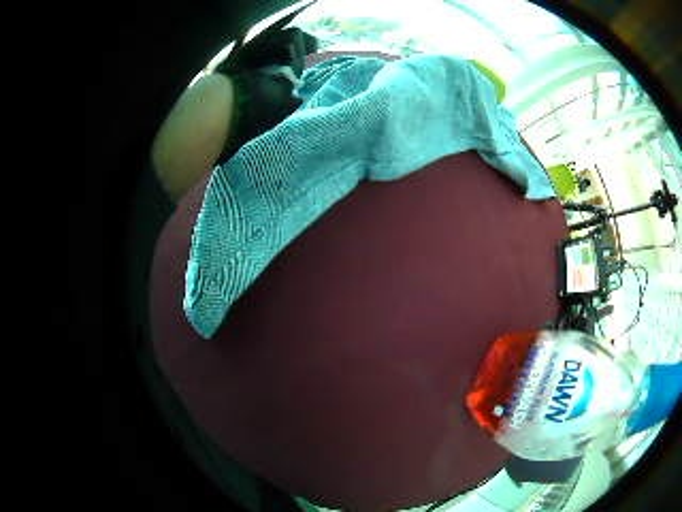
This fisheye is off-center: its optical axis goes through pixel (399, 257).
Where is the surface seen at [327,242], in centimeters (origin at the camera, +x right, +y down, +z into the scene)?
(-4.9, -1.1, 11.1)

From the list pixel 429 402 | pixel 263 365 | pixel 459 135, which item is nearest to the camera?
pixel 263 365

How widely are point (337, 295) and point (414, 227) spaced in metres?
0.076

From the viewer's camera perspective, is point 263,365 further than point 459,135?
No

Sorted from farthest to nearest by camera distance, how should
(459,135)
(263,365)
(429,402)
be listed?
1. (459,135)
2. (429,402)
3. (263,365)

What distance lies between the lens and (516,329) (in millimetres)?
159

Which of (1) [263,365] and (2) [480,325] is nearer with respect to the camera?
(1) [263,365]

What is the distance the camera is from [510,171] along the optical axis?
0.202 meters

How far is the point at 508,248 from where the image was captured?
178 millimetres

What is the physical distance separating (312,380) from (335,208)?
121 mm

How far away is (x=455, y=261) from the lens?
14.4 cm

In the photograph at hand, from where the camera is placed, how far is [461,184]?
171 mm

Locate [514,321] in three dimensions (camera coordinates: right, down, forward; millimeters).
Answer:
(128, 70, 160)

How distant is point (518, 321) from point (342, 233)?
8.04 inches

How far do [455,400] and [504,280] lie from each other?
129 millimetres

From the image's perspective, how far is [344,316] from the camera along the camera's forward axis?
104 millimetres

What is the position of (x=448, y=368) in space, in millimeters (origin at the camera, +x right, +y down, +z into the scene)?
(40, 89, 120)

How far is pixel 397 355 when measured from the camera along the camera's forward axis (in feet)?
0.359

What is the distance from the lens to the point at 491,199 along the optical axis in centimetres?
18.5

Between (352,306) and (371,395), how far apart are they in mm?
67

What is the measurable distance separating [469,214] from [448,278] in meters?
0.073

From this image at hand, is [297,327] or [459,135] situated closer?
[297,327]

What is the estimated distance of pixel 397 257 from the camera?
12.5cm
